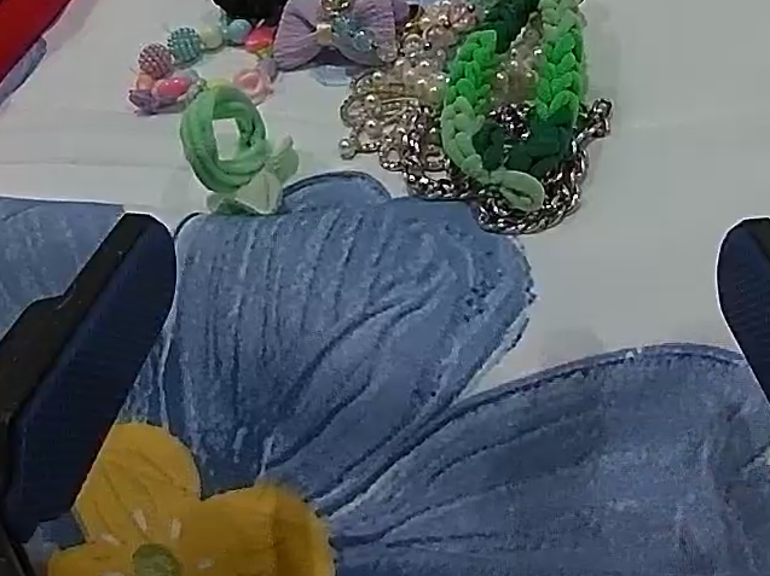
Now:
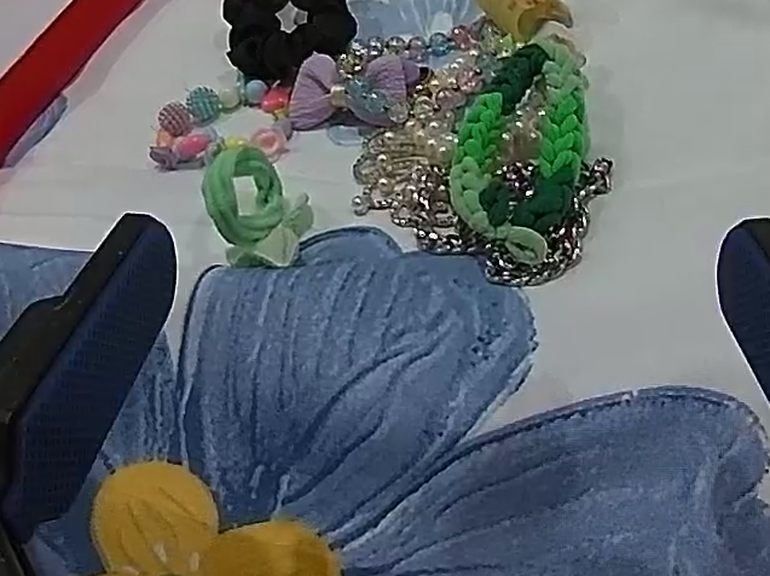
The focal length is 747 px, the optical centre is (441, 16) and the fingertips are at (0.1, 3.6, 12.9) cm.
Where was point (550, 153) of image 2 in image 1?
[547, 93]
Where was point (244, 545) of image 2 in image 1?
[226, 512]
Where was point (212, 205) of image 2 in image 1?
[190, 150]
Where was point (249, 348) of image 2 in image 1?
[230, 302]
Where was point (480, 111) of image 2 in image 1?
[473, 49]
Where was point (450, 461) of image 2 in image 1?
[443, 423]
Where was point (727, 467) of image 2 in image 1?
[735, 431]
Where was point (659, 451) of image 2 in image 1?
[663, 412]
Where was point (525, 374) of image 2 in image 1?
[521, 329]
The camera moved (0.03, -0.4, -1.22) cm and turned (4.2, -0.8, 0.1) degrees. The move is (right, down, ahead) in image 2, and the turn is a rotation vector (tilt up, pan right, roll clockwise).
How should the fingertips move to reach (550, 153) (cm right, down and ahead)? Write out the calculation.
Same point in image 1: (547, 93)
Lens distortion: small
Corrected for the turn = (547, 93) rotated by (-4.2, 0.8, -0.1) degrees = (559, 149)
Parallax in x = 559 - 550 = 9 px, too small to triangulate
Depth by eye ≈ 22.7 cm
Right of the camera = (x - centre x) * depth / focal length = (550 - 441) * 22.7 / 747 = 3.3 cm
Down from the camera = (y - centre y) * depth / focal length = (153 - 16) * 22.7 / 747 = 4.2 cm
From the fingertips = (right, down, depth) - fingertips = (3.3, 4.2, 22.7) - (0.1, 3.6, 12.9) = (3.2, 0.6, 9.8) cm
Between the fingers? no
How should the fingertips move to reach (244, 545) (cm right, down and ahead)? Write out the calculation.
Same point in image 1: (226, 512)
Lens distortion: too large to triangulate
Depth by eye ≈ 14.6 cm
Right of the camera ≈ -4.9 cm
Down from the camera ≈ 13.1 cm
From the fingertips = (right, down, depth) - fingertips = (-4.9, 13.1, 14.6) - (0.1, 3.6, 12.9) = (-5.0, 9.5, 1.7) cm
Between the fingers? no
